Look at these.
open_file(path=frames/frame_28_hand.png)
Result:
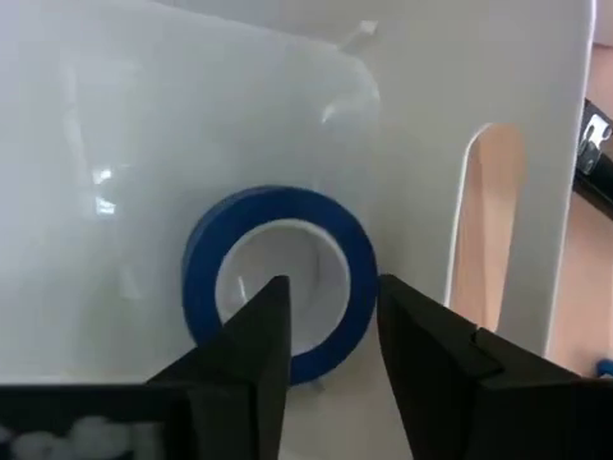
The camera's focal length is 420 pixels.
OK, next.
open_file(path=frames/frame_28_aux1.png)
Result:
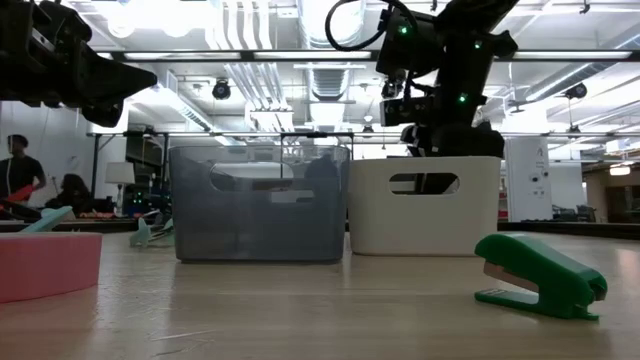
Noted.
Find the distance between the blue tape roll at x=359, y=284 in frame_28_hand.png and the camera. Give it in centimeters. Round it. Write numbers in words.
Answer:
Thirteen centimetres.
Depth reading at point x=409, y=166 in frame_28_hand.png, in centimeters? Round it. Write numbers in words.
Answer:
Fourteen centimetres.
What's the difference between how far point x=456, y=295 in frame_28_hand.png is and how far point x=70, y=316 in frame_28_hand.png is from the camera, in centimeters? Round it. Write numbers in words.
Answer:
Four centimetres.
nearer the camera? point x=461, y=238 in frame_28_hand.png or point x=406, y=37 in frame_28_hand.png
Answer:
Point x=406, y=37 in frame_28_hand.png.
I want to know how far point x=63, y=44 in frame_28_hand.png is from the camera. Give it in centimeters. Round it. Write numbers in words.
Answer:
Thirteen centimetres.
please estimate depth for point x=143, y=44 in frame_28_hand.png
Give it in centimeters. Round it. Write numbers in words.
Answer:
Thirteen centimetres.
